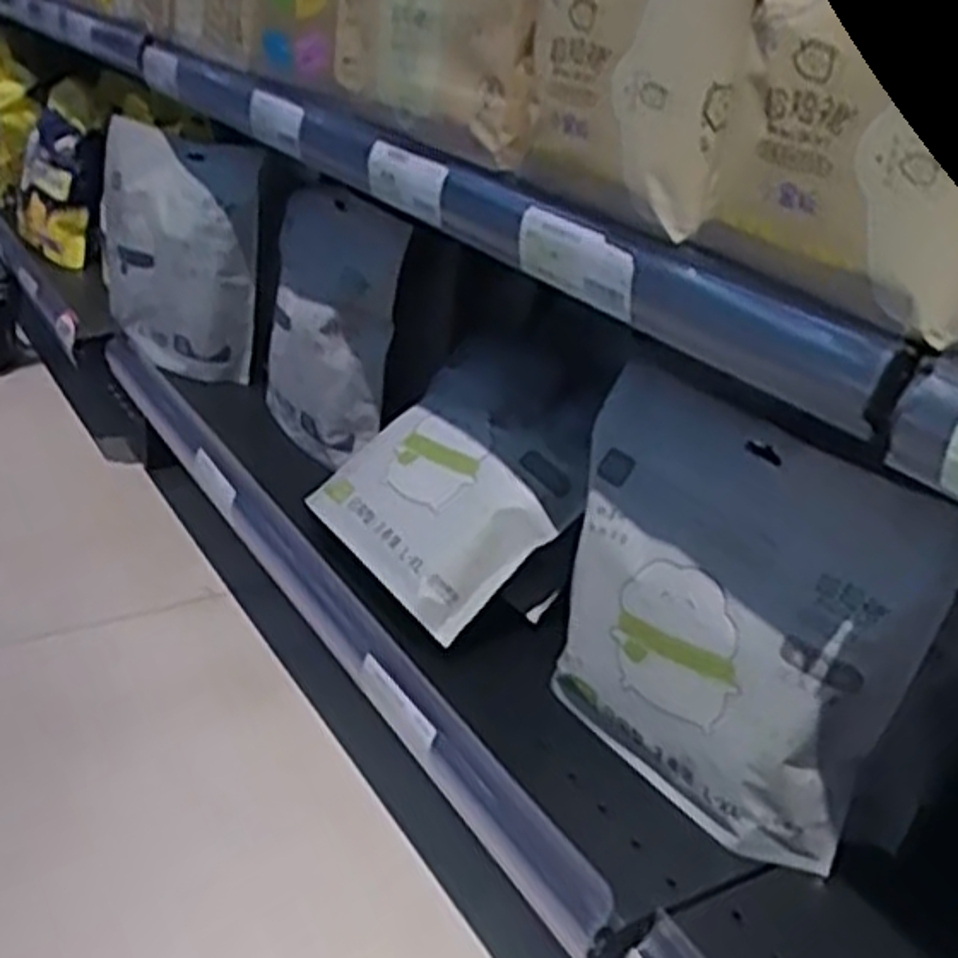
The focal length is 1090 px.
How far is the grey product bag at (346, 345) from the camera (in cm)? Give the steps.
Endpoints: (352, 194), (311, 455)
Physical size ≈ 23.3 cm
Size in pixels = √((352 - 311)² + (455 - 194)²) = 264 px
Depth = focal length × physical size / size in pixels = 1090 × 23.3 / 264 = 96.2 cm
